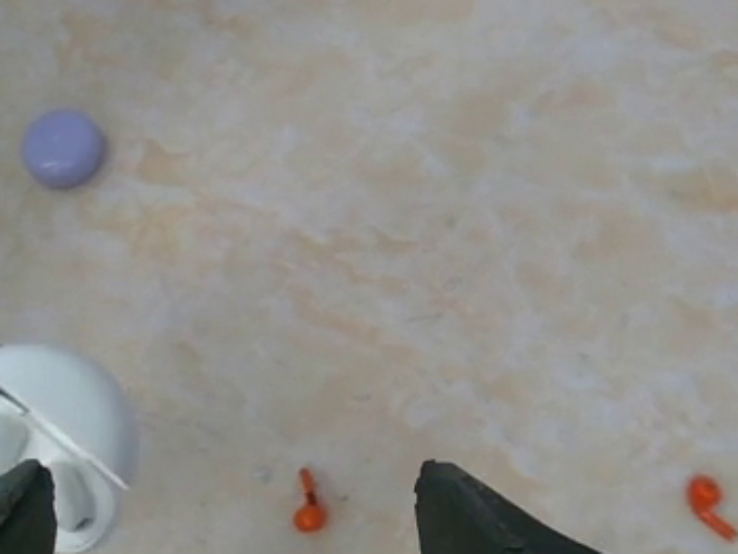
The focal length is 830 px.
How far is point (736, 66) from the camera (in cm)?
47.5
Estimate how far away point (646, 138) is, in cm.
46.6
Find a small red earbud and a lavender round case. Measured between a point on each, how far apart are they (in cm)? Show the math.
Small red earbud: at (309, 508), depth ≈ 41.0 cm
Lavender round case: at (66, 146), depth ≈ 49.0 cm
Offset across the image ≈ 24.3 cm
Depth offset = 49.0 − 41.0 = 8.0 cm
Distance = √(offset across the image² + depth offset²) = √(24.3² + 8.0²) = 25.6 cm
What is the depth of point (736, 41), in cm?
48.0
